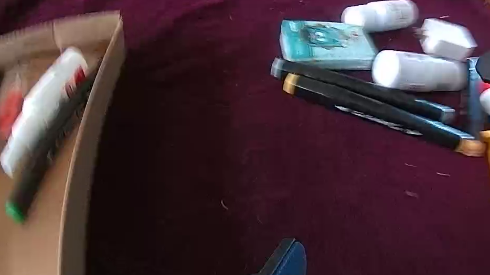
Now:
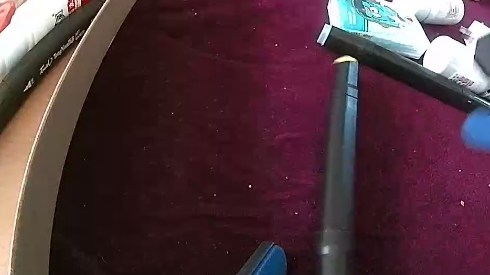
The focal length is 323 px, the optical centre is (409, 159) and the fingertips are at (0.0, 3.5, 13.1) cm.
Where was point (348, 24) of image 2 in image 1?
[295, 55]
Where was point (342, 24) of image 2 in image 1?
[290, 56]
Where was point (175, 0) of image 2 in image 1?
[154, 60]
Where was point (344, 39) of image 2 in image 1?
[291, 70]
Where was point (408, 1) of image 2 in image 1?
[353, 17]
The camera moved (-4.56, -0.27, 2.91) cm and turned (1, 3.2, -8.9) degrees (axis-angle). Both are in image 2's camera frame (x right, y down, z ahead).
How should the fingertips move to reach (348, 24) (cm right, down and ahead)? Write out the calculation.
Match in image 1: (295, 55)
Lens distortion: too large to triangulate
Depth ≈ 19.3 cm
Right of the camera ≈ -4.0 cm
Down from the camera ≈ -8.7 cm
From the fingertips = (right, down, depth) − fingertips = (-4.0, -8.7, 19.3) − (0.0, 3.5, 13.1) = (-4.0, -12.2, 6.2) cm
Would the fingertips close on that exact spot? no
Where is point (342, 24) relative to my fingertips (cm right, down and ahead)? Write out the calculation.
Match in image 1: (290, 56)
Lens distortion: too large to triangulate
Depth ≈ 19.1 cm
Right of the camera ≈ -4.3 cm
Down from the camera ≈ -8.6 cm
From the fingertips = (right, down, depth) − fingertips = (-4.3, -8.6, 19.1) − (0.0, 3.5, 13.1) = (-4.3, -12.1, 6.0) cm
Would the fingertips close on that exact spot? no
